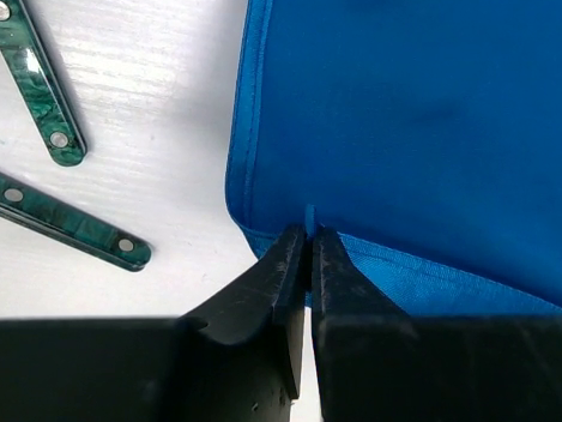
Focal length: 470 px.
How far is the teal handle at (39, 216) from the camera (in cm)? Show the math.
Physical span ≈ 1.4 cm
Opposite edges: (33, 230), (49, 197)
Apparent span = √((49 − 33)² + (230 − 197)²) = 37 px
Distance from the camera = focal length × physical span / apparent span = 470 × 1.4 / 37 = 17.8 cm
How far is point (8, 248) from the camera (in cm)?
19.9
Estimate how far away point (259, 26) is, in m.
0.165
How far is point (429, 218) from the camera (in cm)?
21.6
